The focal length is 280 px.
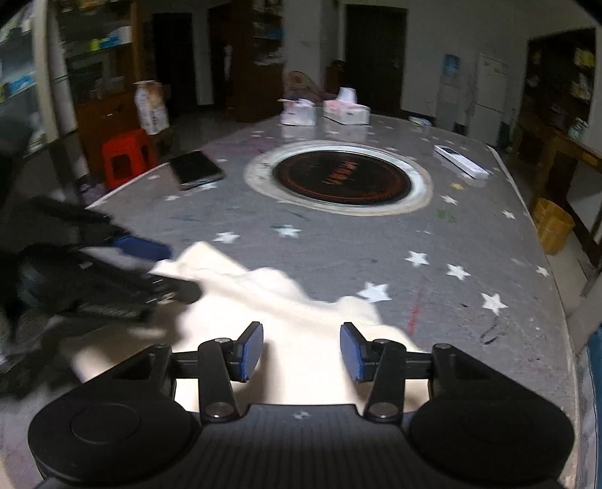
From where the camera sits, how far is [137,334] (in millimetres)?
186

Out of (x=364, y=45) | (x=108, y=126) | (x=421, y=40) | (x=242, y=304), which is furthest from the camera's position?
(x=364, y=45)

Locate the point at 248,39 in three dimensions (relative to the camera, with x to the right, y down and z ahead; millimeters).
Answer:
(-695, -2941, 2817)

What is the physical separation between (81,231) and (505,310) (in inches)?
14.82

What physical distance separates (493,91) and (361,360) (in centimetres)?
464.3

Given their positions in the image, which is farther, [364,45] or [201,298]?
[364,45]

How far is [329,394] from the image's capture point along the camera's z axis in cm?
14.6

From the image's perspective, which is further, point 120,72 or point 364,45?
point 364,45

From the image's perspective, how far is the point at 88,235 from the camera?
170 millimetres

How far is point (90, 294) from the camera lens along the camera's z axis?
4.30 inches

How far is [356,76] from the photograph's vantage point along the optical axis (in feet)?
12.736

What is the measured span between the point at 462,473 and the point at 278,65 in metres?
4.517

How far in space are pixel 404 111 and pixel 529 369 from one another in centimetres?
485.4

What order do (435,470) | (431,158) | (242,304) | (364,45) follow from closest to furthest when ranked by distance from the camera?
(435,470) → (242,304) → (431,158) → (364,45)

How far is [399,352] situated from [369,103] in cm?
494.2

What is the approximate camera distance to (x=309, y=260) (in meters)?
0.275

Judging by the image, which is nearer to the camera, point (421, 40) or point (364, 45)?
point (421, 40)

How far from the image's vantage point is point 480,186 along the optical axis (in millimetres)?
444

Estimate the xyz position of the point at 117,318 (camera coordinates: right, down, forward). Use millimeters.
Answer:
(-98, 31, 124)

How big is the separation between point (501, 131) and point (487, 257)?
451.2 centimetres

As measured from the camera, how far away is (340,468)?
3.9 cm

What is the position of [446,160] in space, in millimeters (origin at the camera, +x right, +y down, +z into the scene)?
(331, -227, 543)

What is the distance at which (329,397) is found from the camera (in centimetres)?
14.5
